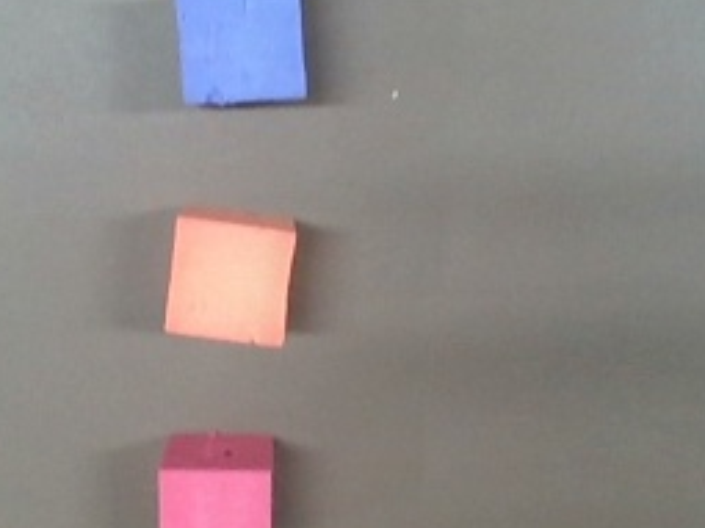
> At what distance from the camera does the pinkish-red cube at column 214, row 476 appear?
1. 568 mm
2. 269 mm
1.
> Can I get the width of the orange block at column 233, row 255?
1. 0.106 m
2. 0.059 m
2.
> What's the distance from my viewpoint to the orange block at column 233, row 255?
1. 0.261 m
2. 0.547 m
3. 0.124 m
2.
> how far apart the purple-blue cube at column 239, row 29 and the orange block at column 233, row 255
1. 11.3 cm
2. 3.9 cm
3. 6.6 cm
1.
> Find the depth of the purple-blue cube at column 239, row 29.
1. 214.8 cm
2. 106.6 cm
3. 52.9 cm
3.
